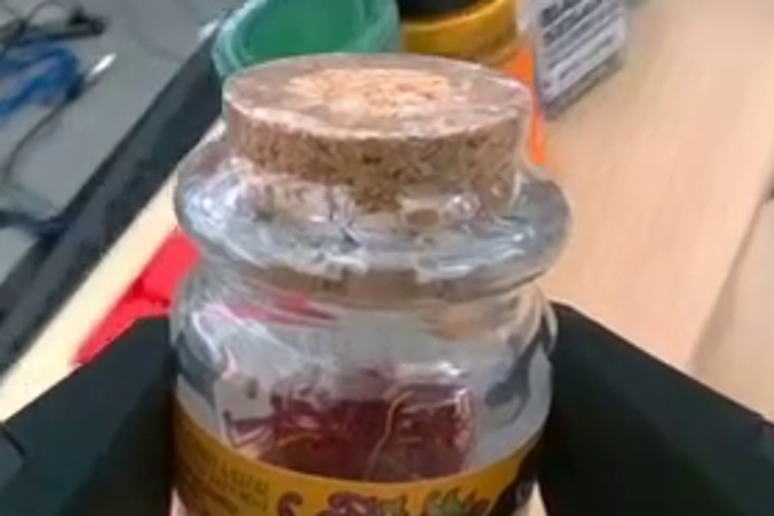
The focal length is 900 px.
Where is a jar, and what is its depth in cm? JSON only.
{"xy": [373, 220], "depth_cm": 7.7}
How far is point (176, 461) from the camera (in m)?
0.093
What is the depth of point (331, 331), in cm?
7.8
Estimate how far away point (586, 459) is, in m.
0.084
